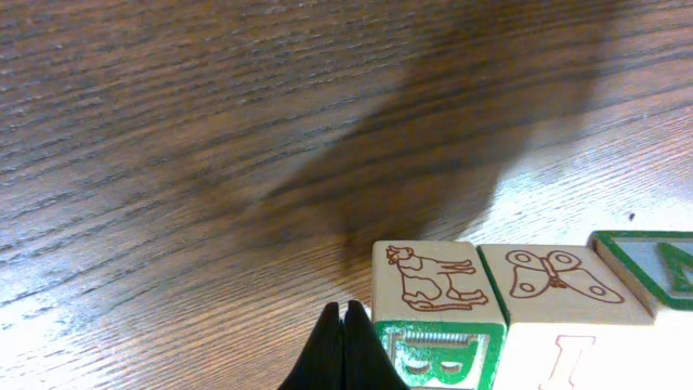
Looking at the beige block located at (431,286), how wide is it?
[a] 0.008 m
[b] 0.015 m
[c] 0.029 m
c
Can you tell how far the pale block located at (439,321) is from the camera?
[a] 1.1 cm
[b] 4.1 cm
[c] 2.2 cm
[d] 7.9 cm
d
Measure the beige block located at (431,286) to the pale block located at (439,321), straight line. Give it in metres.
0.010 m
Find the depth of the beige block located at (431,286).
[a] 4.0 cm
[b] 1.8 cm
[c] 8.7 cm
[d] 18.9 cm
c
